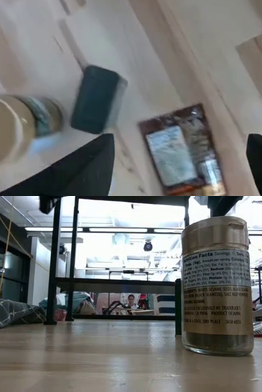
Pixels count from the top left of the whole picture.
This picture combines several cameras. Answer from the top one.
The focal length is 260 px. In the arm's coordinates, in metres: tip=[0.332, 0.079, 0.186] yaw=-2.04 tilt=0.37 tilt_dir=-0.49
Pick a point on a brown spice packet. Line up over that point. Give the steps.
Brown spice packet: at (182, 158)
Spot straight below the gripper: (164, 117)
Offset right in the picture ≈ 0.020 m
Offset up in the picture ≈ -0.049 m
Picture right, in the arm's axes = (cos(yaw), sin(yaw)) = (cos(-2.04), sin(-2.04)) = (-0.452, -0.892)
Picture up, in the arm's axes = (-sin(yaw), cos(yaw)) = (0.892, -0.452)
Move = offset right * picture right + offset up * picture up = 0.020 * (-0.452, -0.892) + (-0.049) * (0.892, -0.452) = (-0.053, 0.004) m
New position = tip + move = (0.332, 0.079) + (-0.053, 0.004) = (0.279, 0.083) m
Length of the move = sqrt((-0.053)^2 + 0.004^2) = 0.053 m
Lined up before the move (within 0.02 m)? 0.053 >= 0.02, so no
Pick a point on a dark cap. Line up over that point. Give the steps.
Dark cap: at (96, 99)
Spot straight below the gripper: (164, 117)
Offset right in the picture ≈ -0.063 m
Offset up in the picture ≈ 0.020 m
Picture right, in the arm's axes = (cos(yaw), sin(yaw)) = (cos(-2.04), sin(-2.04)) = (-0.452, -0.892)
Picture up, in the arm's axes = (-sin(yaw), cos(yaw)) = (0.892, -0.452)
Move = offset right * picture right + offset up * picture up = -0.063 * (-0.452, -0.892) + 0.020 * (0.892, -0.452) = (0.046, 0.047) m
New position = tip + move = (0.332, 0.079) + (0.046, 0.047) = (0.378, 0.126) m
Length of the move = sqrt(0.046^2 + 0.047^2) = 0.066 m
Lined up before the move (within 0.02 m)? 0.066 >= 0.02, so no
